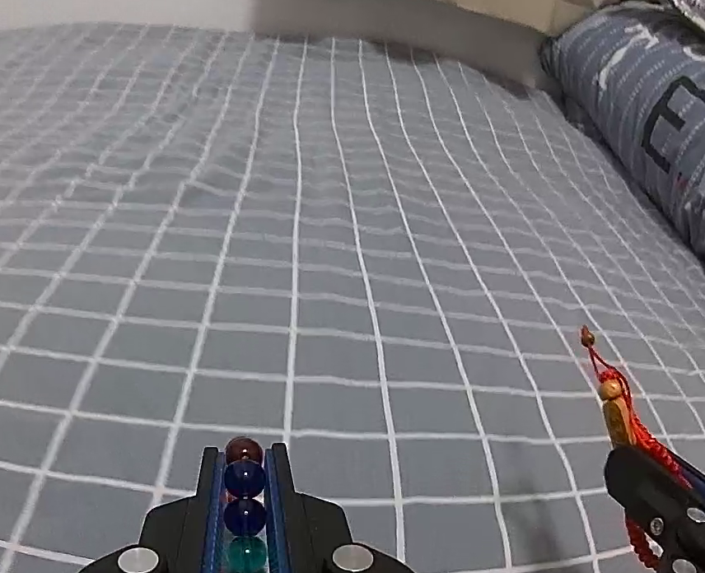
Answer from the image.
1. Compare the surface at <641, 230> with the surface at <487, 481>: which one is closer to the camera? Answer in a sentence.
The surface at <487, 481> is nearer.
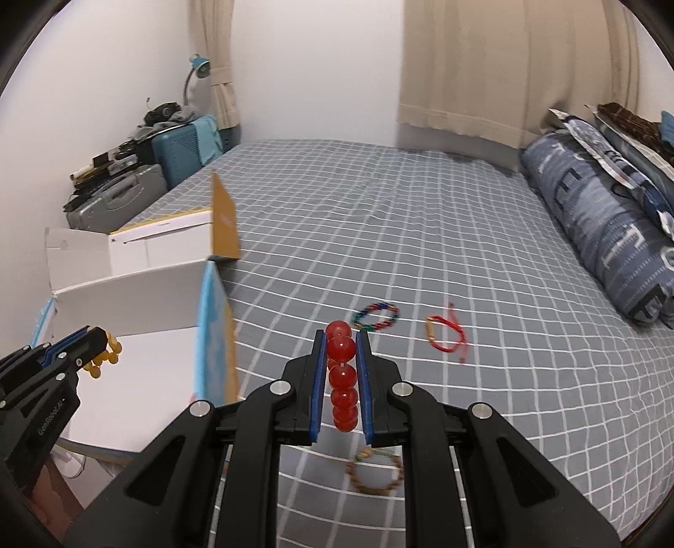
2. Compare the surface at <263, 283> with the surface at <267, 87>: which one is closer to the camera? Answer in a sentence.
The surface at <263, 283> is nearer.
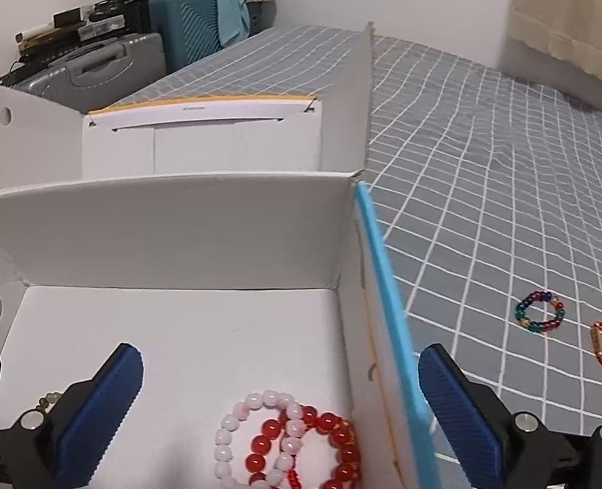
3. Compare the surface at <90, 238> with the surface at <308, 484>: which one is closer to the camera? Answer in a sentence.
The surface at <308, 484> is nearer.
